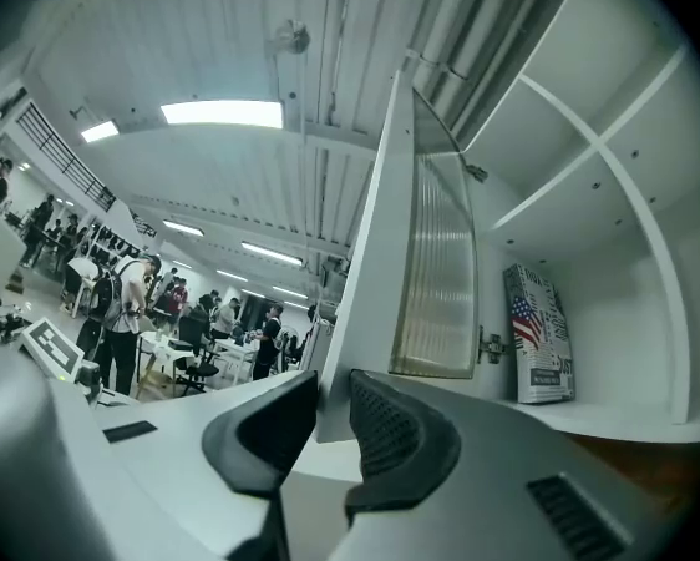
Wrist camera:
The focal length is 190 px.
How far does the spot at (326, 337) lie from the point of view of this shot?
around 219 centimetres
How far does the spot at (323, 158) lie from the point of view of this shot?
around 164 centimetres
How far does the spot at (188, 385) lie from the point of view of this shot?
around 183 centimetres
